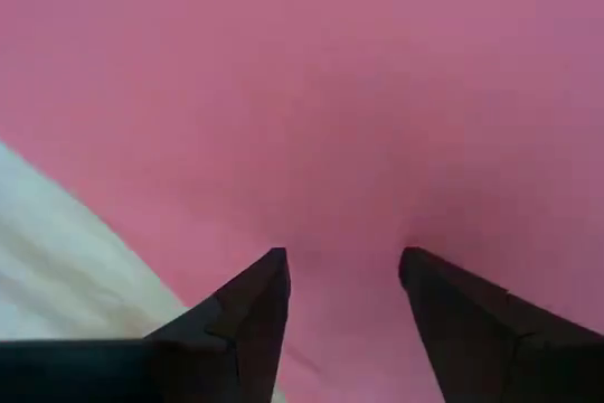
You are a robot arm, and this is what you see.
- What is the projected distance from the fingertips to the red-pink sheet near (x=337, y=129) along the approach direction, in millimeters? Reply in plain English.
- For the fingertips to be even with the red-pink sheet near (x=337, y=129), the arm must advance 6 millimeters.
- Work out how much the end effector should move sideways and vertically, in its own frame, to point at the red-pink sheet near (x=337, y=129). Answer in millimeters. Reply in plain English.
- The in-plane displacement from the gripper axis to the red-pink sheet near (x=337, y=129) amounts to 6 millimeters left and 40 millimeters up.
